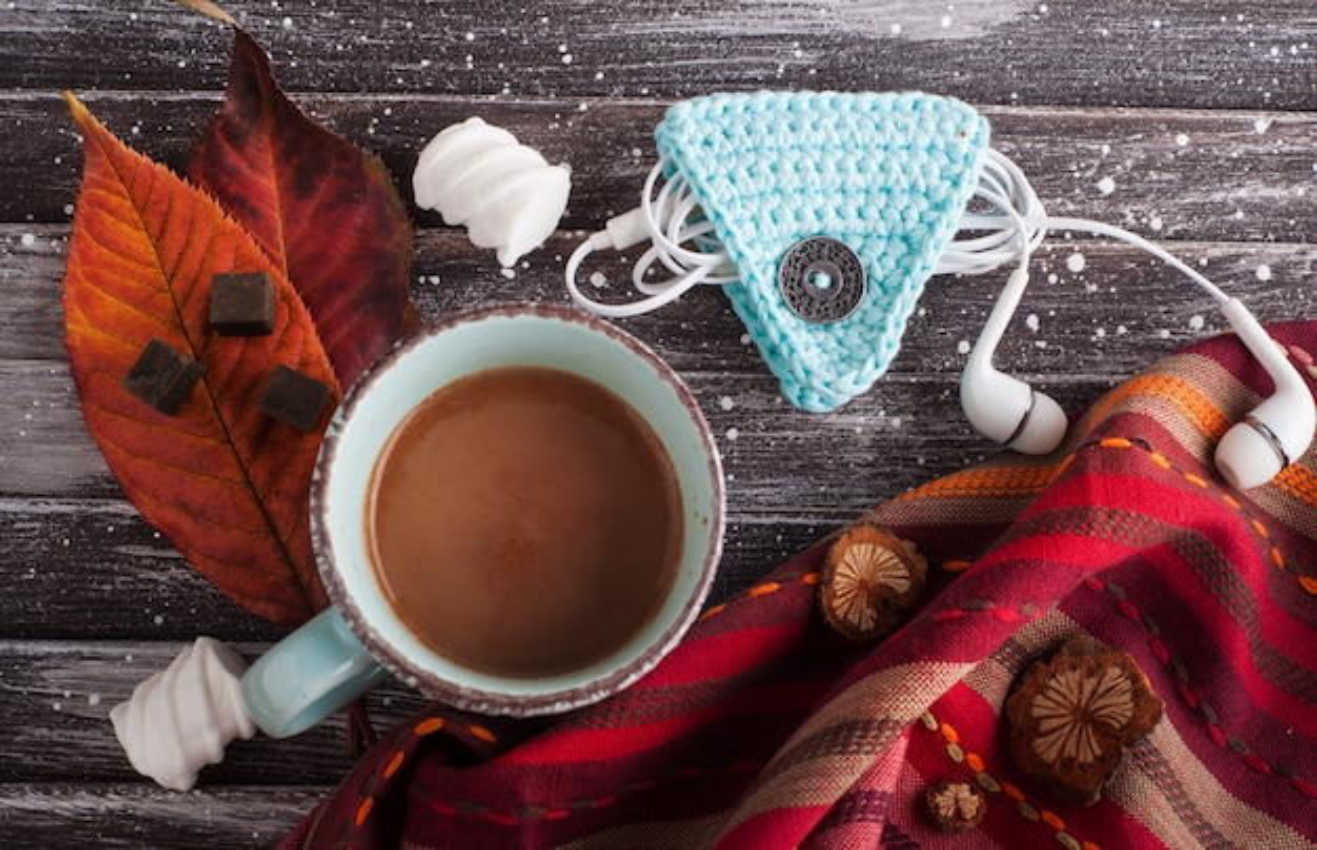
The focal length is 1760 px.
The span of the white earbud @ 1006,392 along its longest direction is 4.1 cm.
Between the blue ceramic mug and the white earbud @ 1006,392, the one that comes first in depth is the blue ceramic mug.
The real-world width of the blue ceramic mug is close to 8.2 cm.
